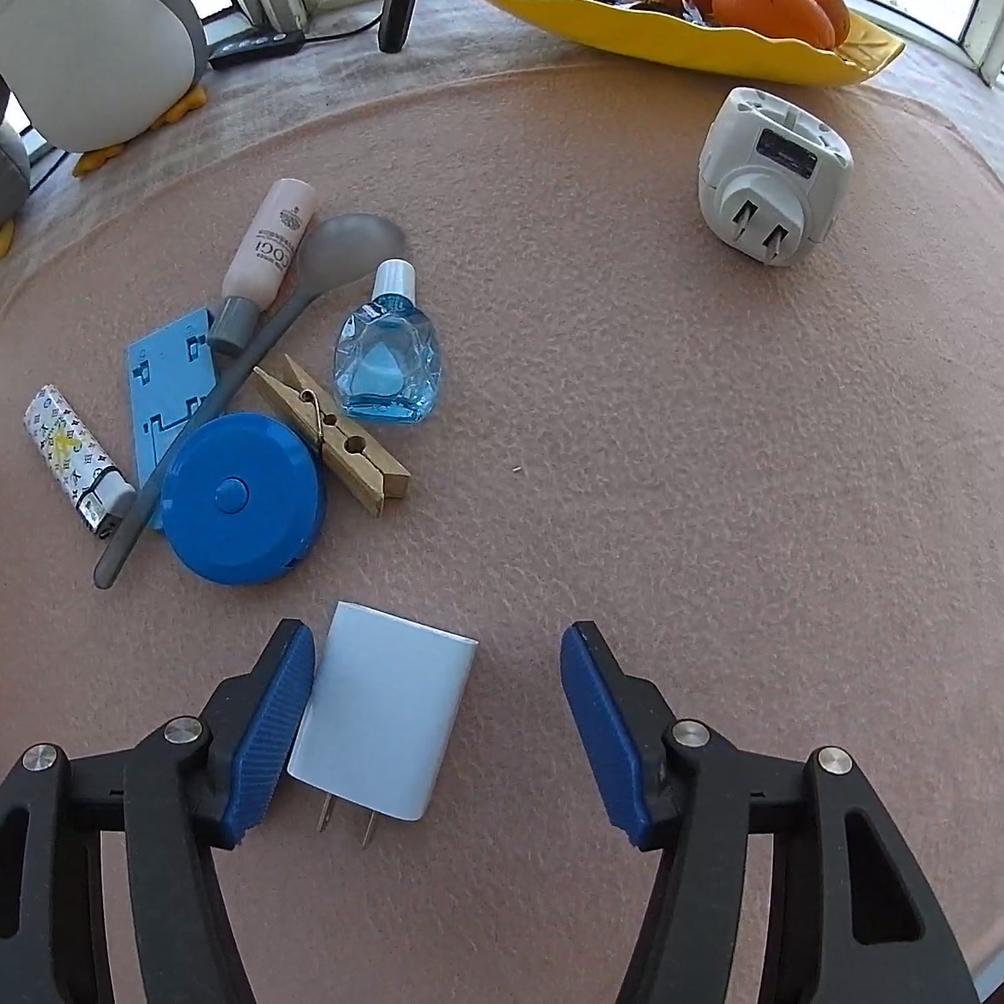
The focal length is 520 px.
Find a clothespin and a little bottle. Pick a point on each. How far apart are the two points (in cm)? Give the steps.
Clothespin: at (370, 471), depth ≈ 13.6 cm
Little bottle: at (388, 358), depth ≈ 13.9 cm
Offset across the image ≈ 3.2 cm
Depth offset = 13.9 − 13.6 = 0.3 cm
Total distance = √(offset across the image² + depth offset²) = √(3.2² + 0.3²) = 3.2 cm
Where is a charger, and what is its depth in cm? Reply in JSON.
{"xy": [775, 173], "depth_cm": 11.5}
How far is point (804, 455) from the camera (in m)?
0.131
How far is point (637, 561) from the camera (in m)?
0.132
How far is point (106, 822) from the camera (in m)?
0.060
